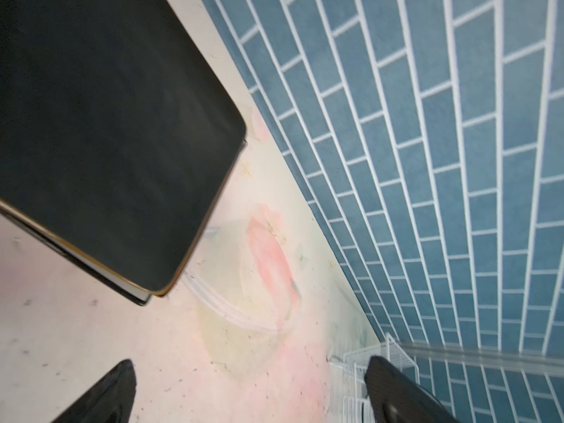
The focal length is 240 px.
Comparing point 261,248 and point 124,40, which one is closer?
point 124,40

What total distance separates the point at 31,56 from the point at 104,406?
0.17 m

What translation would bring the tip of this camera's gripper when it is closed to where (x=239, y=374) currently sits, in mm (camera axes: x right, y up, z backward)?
(-37, -123, -175)

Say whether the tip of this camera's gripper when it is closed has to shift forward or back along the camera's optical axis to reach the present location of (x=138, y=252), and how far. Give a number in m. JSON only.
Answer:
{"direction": "forward", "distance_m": 0.054}

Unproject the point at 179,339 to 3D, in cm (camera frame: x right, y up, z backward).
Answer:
(-9.8, -11.5, -20.8)

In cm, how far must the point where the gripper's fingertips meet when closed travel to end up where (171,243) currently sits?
10.8

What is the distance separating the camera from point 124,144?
0.504ft

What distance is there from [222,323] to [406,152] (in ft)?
1.27

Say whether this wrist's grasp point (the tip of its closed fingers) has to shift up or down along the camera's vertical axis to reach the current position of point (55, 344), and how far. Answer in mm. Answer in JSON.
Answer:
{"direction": "down", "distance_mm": 23}

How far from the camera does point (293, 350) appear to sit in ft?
1.22

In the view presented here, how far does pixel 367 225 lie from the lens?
559 millimetres

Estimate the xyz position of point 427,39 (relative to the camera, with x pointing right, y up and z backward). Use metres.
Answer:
(0.177, 0.199, -0.342)

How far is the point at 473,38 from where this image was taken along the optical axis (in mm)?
334

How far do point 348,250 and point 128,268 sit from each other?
56.0 centimetres

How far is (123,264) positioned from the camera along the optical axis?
13.3 centimetres

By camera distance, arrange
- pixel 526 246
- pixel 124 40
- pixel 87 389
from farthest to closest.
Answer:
pixel 526 246
pixel 124 40
pixel 87 389

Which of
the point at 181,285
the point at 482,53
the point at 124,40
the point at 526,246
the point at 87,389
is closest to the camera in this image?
the point at 87,389

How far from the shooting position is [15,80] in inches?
4.39

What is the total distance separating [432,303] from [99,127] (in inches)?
31.21

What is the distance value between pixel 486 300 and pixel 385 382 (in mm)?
707

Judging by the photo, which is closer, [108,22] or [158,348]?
[108,22]

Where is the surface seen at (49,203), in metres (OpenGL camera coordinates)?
(-0.124, 0.004, -0.111)

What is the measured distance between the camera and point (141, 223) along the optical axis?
0.15 m

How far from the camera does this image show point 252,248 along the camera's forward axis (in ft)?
1.08

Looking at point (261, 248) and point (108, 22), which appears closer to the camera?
point (108, 22)

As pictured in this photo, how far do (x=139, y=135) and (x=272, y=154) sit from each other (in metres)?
0.28

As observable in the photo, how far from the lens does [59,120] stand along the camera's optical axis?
12.4 centimetres
